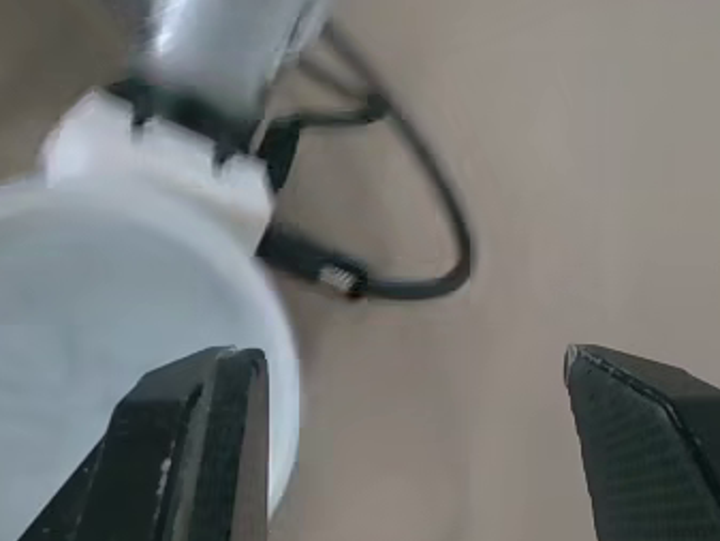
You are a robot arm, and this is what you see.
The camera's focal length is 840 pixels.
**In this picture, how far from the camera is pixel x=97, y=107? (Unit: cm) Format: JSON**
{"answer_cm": 18.5}

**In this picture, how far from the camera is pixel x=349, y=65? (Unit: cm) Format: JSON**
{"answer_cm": 34.6}

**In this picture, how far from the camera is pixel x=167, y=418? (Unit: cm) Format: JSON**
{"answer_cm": 7.3}

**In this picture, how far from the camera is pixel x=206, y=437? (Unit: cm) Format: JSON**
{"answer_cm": 7.2}

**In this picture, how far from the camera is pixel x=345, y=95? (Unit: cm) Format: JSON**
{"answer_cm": 33.9}

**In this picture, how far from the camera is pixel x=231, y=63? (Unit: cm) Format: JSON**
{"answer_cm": 22.4}

